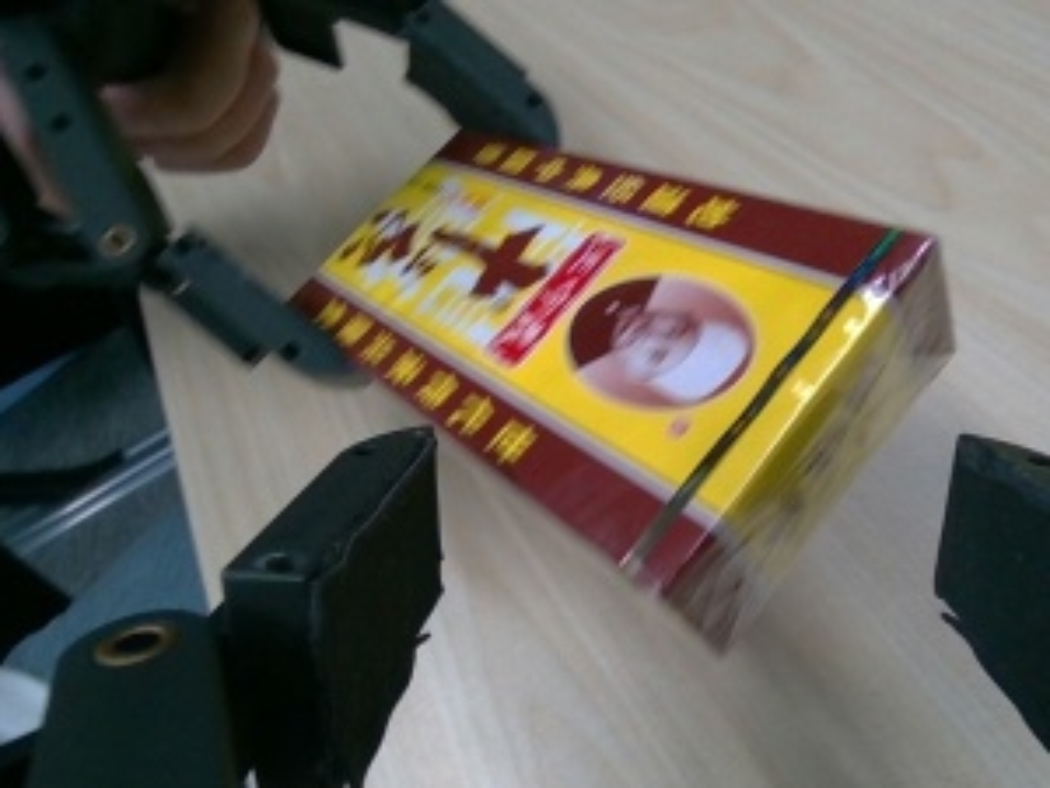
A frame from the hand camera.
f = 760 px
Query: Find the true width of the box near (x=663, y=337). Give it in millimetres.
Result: 57
